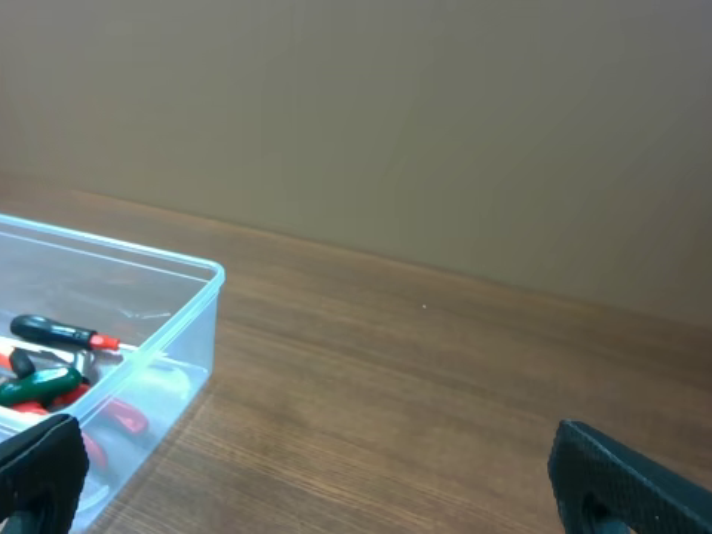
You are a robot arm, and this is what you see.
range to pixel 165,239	624 millimeters.
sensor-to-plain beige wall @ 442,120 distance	570 millimeters.
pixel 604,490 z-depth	82 millimeters.
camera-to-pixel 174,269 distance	370 millimeters.
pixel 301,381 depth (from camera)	408 millimeters.
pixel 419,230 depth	633 millimeters.
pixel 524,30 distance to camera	511 millimeters.
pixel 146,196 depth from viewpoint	729 millimeters.
